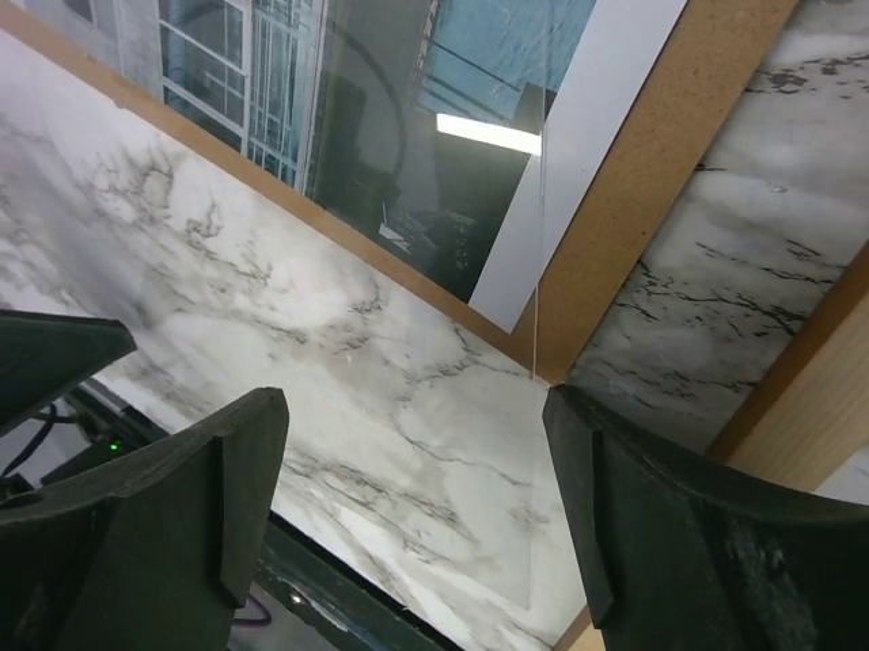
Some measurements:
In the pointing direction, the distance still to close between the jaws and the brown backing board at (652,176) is 0.4 inches.
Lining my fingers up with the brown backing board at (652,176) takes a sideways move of 1.9 inches to the right.
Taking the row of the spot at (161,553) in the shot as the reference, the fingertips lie above it.
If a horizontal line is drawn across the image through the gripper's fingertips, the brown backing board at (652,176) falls above it.
